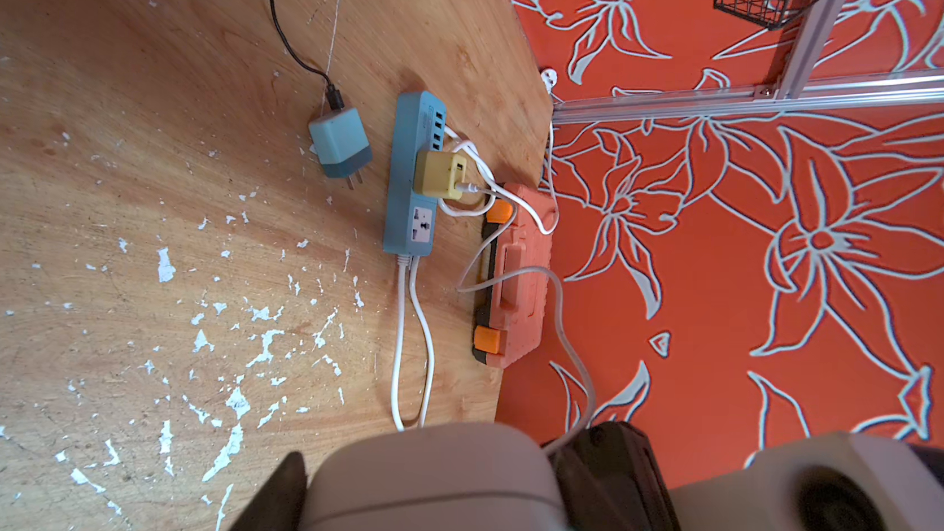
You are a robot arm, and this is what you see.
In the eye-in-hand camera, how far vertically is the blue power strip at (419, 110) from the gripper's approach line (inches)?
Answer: 1.5 inches up
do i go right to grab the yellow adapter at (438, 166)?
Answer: yes
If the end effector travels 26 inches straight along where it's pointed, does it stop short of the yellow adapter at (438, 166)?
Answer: no
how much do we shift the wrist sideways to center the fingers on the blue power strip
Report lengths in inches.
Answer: 0.3 inches left
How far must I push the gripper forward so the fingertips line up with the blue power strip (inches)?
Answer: roughly 13.5 inches
